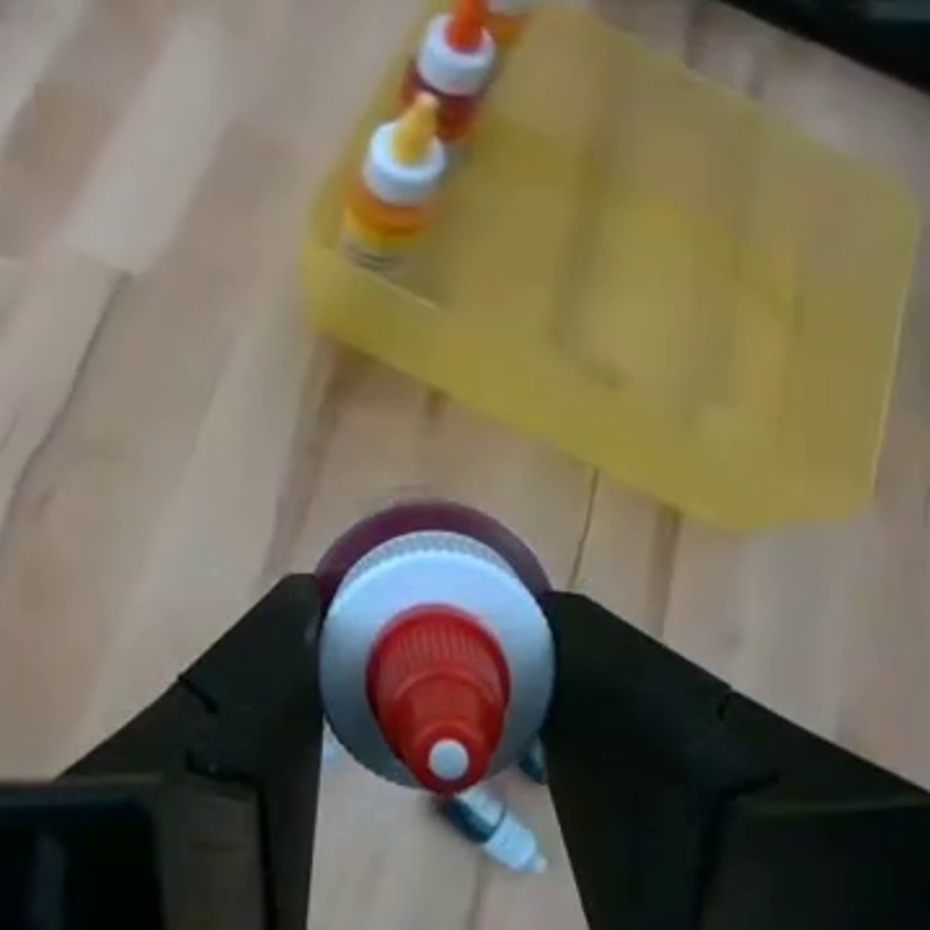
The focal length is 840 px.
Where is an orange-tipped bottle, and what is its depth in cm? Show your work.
Location: (386, 218)
Opposite edges: (368, 265), (430, 93)
Size in the image = √((430 − 368)² + (265 − 93)²) = 183 px
True size ≈ 6.9 cm
Distance = focal length × true size ÷ size in the image = 840 × 6.9 ÷ 183 = 31.7 cm
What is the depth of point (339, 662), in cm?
9.1
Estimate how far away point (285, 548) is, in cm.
34.2
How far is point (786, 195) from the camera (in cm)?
42.5
